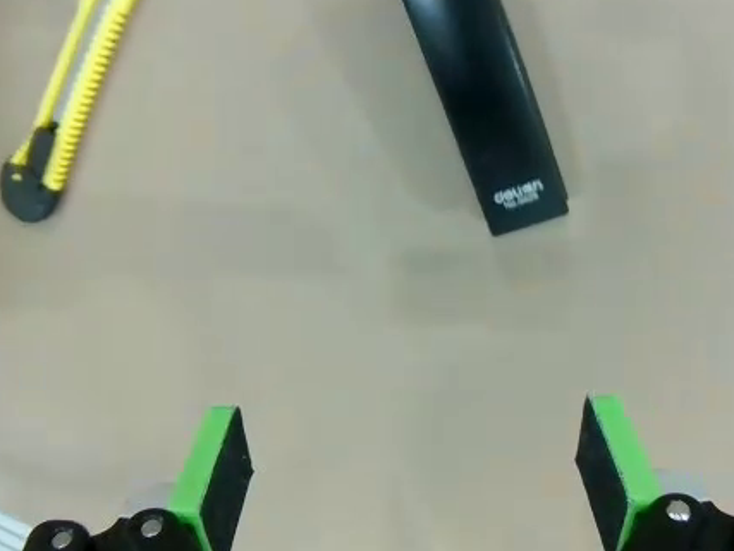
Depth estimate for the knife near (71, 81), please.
~257 mm
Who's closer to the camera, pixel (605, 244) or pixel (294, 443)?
pixel (605, 244)
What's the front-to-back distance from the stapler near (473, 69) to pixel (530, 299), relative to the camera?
~67 mm
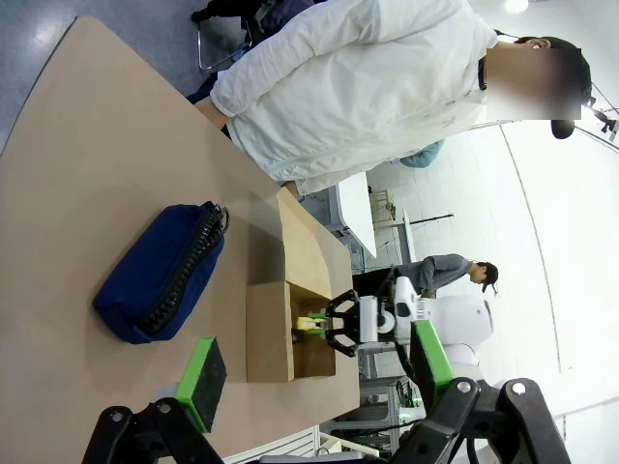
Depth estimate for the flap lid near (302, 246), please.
~733 mm
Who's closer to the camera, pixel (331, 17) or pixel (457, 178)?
pixel (331, 17)
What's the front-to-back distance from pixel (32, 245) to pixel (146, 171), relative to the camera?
~176 mm
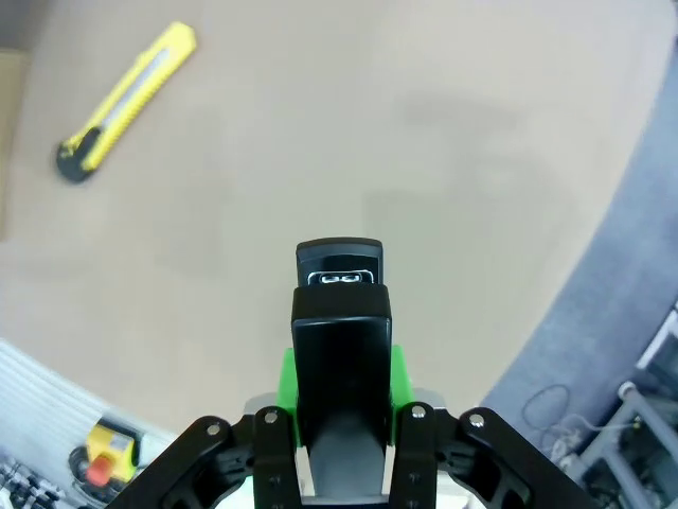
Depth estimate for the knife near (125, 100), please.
~219 mm
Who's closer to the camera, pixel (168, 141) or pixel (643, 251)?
pixel (168, 141)
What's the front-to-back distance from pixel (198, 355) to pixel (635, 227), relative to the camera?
~837 mm
